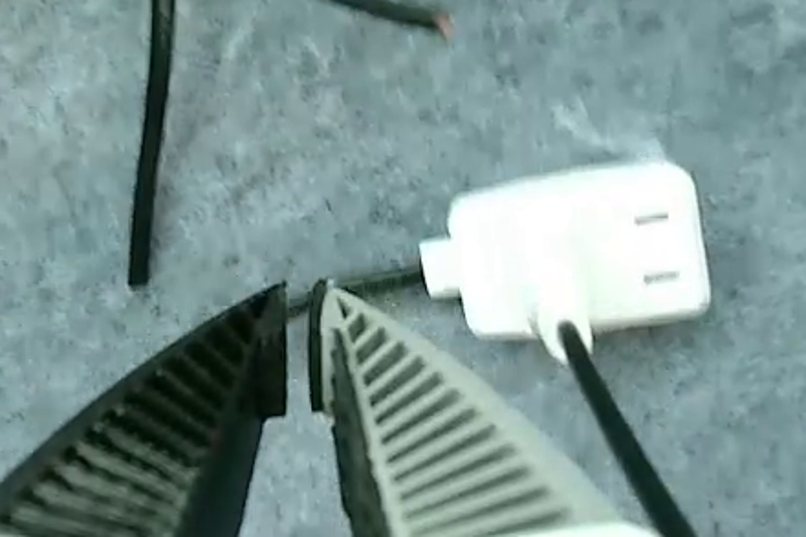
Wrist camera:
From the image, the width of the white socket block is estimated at 3cm.
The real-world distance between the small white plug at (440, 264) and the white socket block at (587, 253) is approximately 3cm.
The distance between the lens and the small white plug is 18cm.
